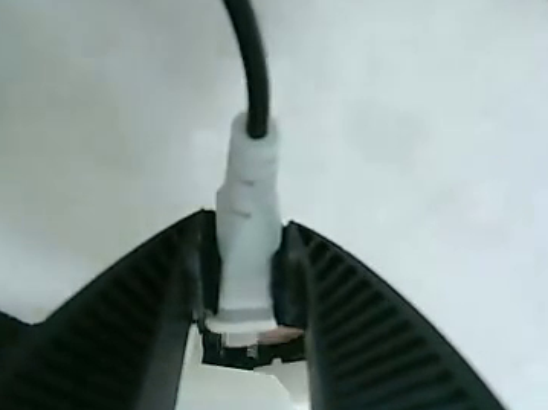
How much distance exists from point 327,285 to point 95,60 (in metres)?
0.064

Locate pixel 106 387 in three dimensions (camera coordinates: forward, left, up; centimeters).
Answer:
(9.2, 2.2, -2.4)

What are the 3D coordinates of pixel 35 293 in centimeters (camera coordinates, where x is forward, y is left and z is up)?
(22.5, 7.6, -2.8)

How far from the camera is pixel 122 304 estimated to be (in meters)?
0.106

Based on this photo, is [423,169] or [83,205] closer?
[423,169]

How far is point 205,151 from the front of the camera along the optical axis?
156mm

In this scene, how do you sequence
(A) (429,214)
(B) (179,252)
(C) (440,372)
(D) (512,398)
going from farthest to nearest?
(D) (512,398) → (A) (429,214) → (B) (179,252) → (C) (440,372)

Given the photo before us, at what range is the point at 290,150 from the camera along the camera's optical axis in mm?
152

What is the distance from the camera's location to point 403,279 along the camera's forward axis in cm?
19.6

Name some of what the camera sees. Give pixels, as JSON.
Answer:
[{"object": "small white plug", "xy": [248, 179]}]

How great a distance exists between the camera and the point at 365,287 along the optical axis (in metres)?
0.112

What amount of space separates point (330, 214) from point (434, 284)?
0.045 m

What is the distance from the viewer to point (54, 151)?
0.161 metres

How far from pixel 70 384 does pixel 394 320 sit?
47 millimetres

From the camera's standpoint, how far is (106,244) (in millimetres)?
195

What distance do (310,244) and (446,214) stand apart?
57 millimetres

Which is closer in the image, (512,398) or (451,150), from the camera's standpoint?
(451,150)

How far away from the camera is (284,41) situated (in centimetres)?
12.6
